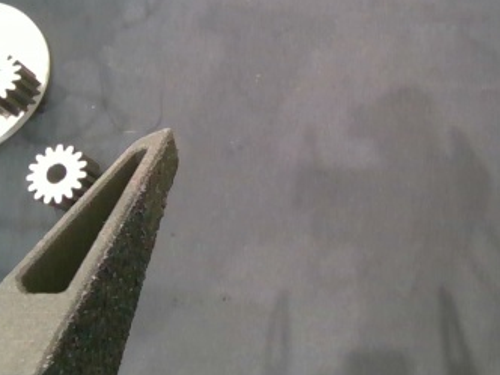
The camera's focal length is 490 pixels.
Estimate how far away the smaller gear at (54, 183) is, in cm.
31.6
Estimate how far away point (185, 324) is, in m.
0.319
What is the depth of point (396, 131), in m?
0.353
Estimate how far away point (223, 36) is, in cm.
38.8
